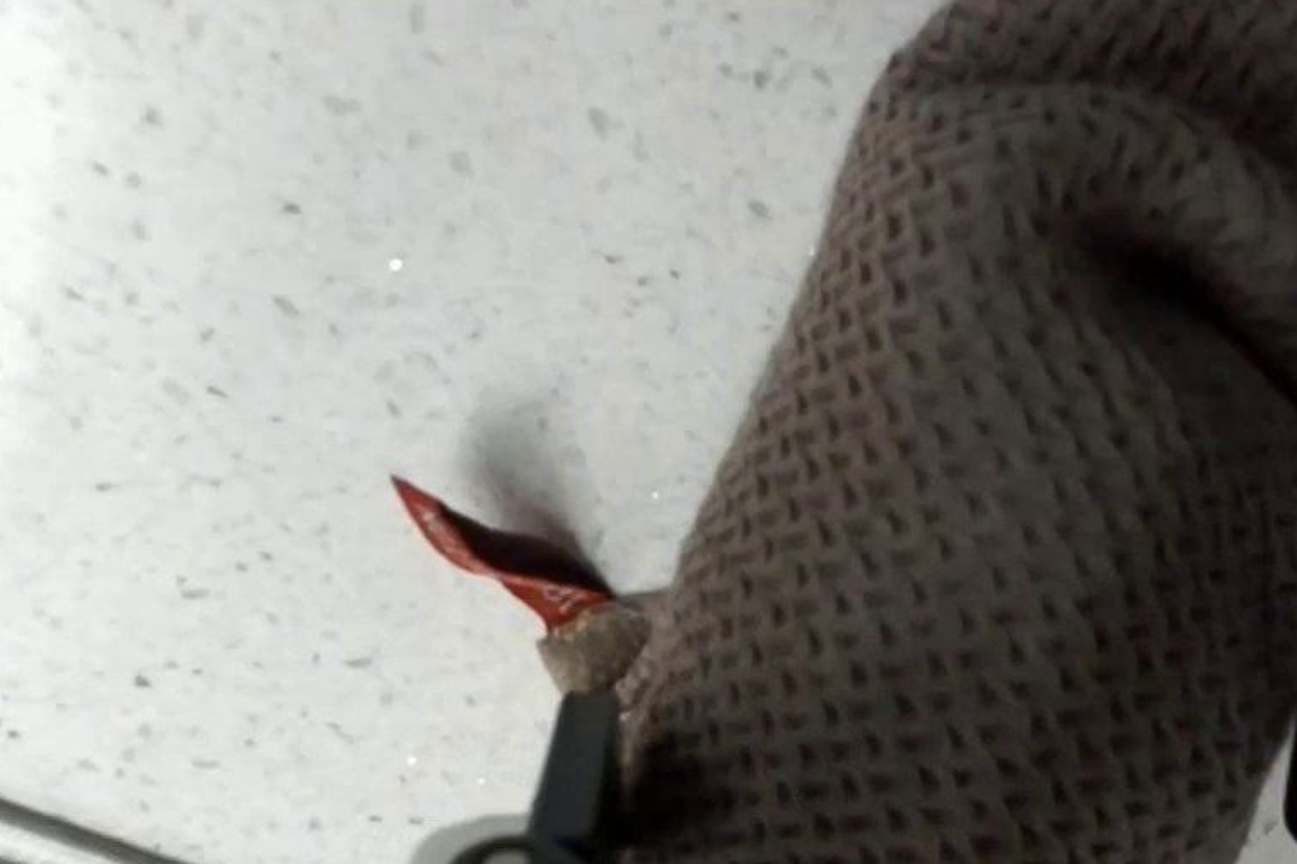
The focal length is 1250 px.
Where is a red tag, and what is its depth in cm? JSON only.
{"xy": [533, 567], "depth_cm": 20.3}
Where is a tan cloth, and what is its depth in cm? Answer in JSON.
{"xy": [1094, 456], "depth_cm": 12.7}
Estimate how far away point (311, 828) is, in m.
0.232
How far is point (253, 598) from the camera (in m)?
0.206
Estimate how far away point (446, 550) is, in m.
0.197
